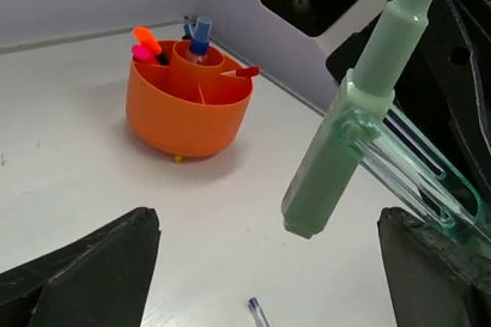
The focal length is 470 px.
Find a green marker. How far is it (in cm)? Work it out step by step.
Location: (326, 169)
Endpoints: (342, 85), (388, 109)
Size in the image = √((388 - 342)² + (109 - 85)²) = 52 px
Actual size ≈ 1.3 cm
Distance from the camera = focal length · actual size / size in the image = 470 · 1.3 / 52 = 11.8 cm
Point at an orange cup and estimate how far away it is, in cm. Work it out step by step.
Location: (188, 110)
Endpoints: (128, 90), (244, 114)
Size in the image = √((244 - 128)² + (114 - 90)²) = 118 px
Actual size ≈ 13.8 cm
Distance from the camera = focal length · actual size / size in the image = 470 · 13.8 / 118 = 55.0 cm
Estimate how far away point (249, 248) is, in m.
0.508
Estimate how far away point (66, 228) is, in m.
0.448
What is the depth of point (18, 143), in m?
0.511
